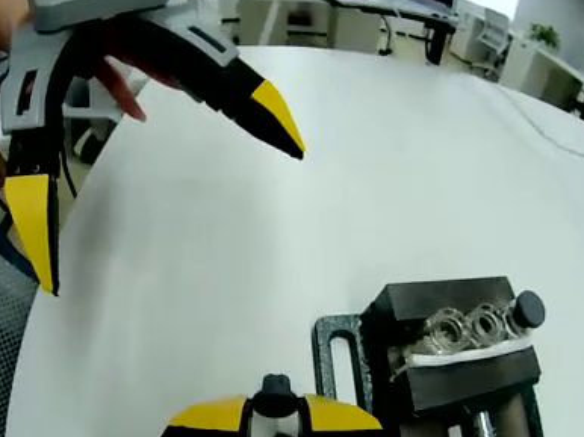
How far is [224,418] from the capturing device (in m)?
0.077

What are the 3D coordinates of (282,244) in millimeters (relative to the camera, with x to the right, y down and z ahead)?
(-6, 17, 207)

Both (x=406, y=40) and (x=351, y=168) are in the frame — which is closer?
(x=351, y=168)

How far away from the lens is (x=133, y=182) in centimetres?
24.0

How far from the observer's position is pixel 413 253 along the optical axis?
21.1 cm

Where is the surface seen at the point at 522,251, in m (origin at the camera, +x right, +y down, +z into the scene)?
(0.199, 0.024, 0.223)

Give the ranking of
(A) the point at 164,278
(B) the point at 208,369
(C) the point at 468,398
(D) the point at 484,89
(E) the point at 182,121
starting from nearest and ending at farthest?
(C) the point at 468,398 → (B) the point at 208,369 → (A) the point at 164,278 → (E) the point at 182,121 → (D) the point at 484,89

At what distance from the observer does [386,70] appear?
48.0cm

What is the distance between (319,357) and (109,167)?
0.237 meters

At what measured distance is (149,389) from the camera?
13.4 centimetres

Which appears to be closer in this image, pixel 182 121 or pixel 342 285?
pixel 342 285

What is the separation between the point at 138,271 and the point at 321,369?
125 mm

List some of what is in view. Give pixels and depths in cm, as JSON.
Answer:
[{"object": "stopper", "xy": [274, 390], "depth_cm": 11.4}]

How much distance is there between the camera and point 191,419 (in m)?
0.073

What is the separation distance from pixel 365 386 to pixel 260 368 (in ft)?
0.178

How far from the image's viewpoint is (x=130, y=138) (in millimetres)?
288

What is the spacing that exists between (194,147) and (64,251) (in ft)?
0.479

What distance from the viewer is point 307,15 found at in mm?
3156
